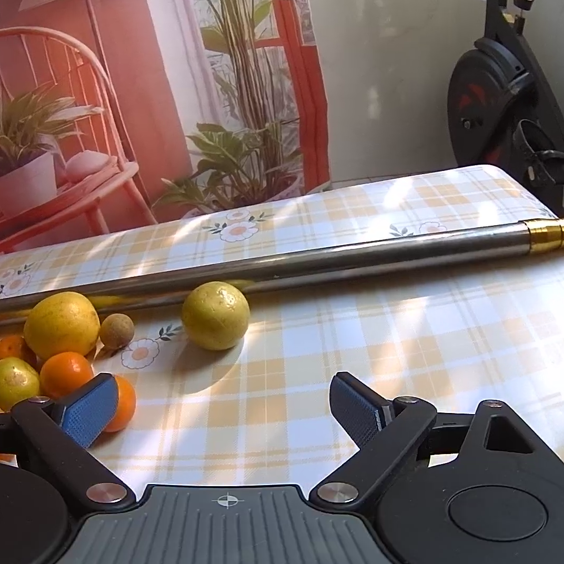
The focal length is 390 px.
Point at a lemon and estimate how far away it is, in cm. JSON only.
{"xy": [215, 311], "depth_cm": 25.6}
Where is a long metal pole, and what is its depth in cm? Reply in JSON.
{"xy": [373, 258], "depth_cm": 27.9}
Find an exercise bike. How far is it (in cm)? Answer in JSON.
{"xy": [505, 116], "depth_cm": 72.7}
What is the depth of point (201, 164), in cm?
80.6
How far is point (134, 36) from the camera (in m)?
0.59
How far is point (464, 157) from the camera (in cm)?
101.6
